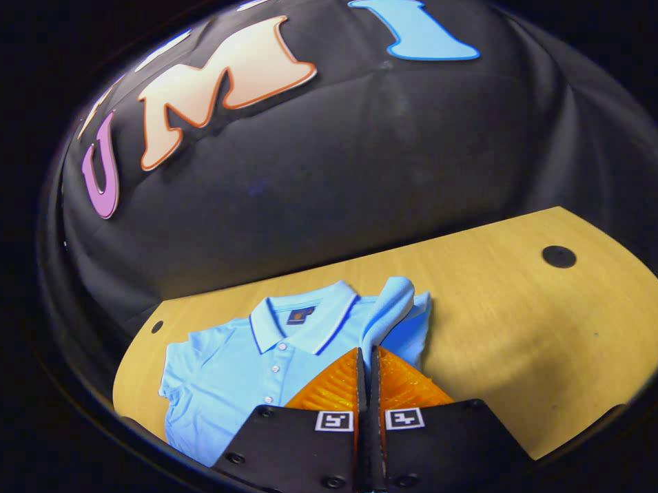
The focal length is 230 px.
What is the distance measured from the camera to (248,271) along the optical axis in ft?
1.35

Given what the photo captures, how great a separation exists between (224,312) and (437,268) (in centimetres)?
37.2

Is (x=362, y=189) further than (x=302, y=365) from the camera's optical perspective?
Yes

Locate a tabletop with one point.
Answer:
[157, 326]

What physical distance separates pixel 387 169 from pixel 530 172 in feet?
0.97

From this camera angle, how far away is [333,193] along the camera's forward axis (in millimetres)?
319

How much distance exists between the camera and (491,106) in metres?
0.21

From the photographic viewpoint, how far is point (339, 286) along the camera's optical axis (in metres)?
0.30

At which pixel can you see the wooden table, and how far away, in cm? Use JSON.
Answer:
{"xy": [512, 309], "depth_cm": 16.2}

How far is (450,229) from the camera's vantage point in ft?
1.11

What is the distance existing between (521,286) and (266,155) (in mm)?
394

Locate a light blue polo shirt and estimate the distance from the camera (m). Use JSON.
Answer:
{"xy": [236, 371], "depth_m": 0.222}

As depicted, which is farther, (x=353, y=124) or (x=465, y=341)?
(x=353, y=124)

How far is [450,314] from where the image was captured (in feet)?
0.65

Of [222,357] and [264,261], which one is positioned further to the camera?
[264,261]

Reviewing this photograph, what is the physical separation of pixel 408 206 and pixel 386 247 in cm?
8.8

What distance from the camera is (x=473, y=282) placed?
221 mm

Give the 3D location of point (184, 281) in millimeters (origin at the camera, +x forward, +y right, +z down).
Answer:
(437, -352, 90)

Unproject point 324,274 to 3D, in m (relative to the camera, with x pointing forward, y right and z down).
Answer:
(0.367, -0.009, 0.053)

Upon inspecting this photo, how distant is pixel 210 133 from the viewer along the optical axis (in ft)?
0.89
